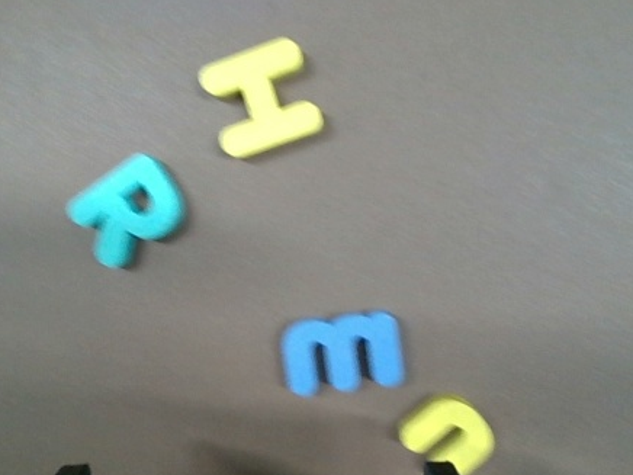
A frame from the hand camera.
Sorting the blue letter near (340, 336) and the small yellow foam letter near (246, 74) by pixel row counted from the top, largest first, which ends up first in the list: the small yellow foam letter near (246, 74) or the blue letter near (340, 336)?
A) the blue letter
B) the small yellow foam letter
A)
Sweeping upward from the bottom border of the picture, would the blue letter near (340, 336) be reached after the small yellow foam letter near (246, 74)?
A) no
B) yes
A)
